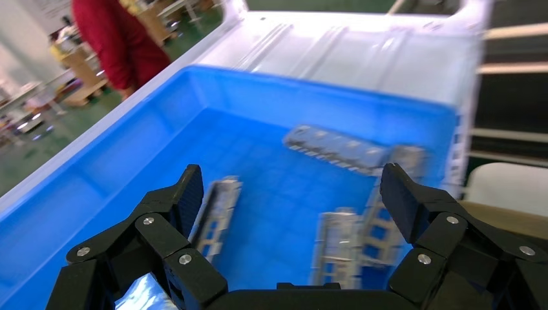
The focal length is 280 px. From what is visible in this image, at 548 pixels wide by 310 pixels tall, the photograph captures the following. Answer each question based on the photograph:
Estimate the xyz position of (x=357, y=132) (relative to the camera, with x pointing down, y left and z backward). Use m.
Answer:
(-0.030, -0.095, -0.324)

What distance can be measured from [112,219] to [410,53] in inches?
19.81

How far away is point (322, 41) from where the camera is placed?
55.5 cm

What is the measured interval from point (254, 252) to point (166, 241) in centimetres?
19.1

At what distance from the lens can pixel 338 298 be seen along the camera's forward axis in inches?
2.80

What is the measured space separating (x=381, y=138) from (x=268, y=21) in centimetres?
49.0

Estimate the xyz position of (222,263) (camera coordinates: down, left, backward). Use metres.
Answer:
(0.102, 0.051, -0.273)

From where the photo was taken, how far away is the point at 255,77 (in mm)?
356

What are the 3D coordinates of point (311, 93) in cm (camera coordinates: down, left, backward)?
(-7.4, -4.2, -32.1)

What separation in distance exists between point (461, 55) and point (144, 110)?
1.535 feet

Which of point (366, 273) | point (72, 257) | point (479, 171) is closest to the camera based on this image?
point (72, 257)

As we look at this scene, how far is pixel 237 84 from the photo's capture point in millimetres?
380

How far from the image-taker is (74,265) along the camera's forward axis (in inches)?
3.35

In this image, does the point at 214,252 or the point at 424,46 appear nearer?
the point at 214,252

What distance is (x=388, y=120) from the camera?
28.9 centimetres

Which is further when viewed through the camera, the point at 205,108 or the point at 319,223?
the point at 205,108

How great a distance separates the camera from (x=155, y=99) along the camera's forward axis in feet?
1.269

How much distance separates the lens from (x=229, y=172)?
1.157ft

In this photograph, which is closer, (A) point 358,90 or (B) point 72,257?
(B) point 72,257

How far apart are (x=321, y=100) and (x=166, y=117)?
8.98 inches

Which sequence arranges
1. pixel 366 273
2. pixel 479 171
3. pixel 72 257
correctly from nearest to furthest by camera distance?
pixel 72 257 < pixel 366 273 < pixel 479 171

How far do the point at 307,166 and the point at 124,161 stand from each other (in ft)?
0.790

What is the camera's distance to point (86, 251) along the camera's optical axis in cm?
9.3
